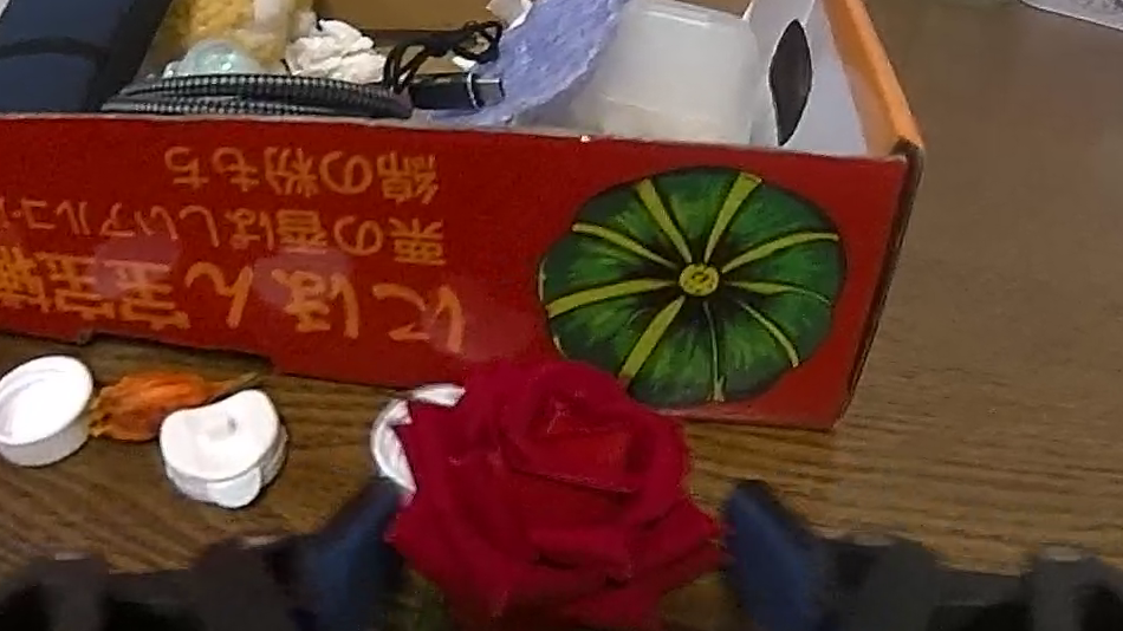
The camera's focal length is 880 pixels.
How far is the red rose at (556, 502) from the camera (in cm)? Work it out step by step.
Real span ≈ 4.4 cm
Endpoints: (390, 525), (689, 484)
Apparent span = √((689 − 390)² + (525 − 484)²) = 302 px
Depth = focal length × real span / apparent span = 880 × 4.4 / 302 = 12.8 cm
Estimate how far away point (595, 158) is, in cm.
15.5
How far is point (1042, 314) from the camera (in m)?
0.230
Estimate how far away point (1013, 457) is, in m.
0.186
